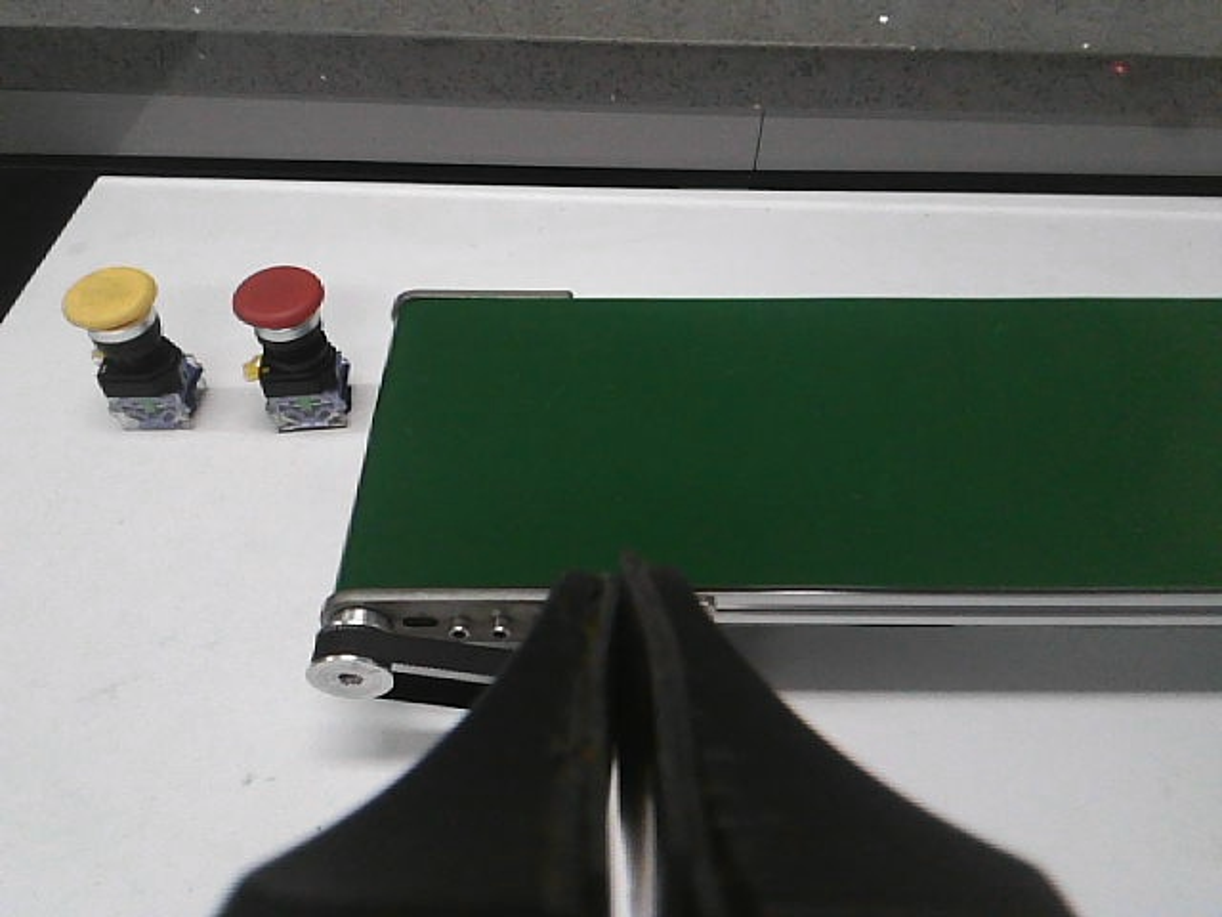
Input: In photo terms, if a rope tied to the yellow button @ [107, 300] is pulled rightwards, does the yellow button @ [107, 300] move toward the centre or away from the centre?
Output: Toward the centre
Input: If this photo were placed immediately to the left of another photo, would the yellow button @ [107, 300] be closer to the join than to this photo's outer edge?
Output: No
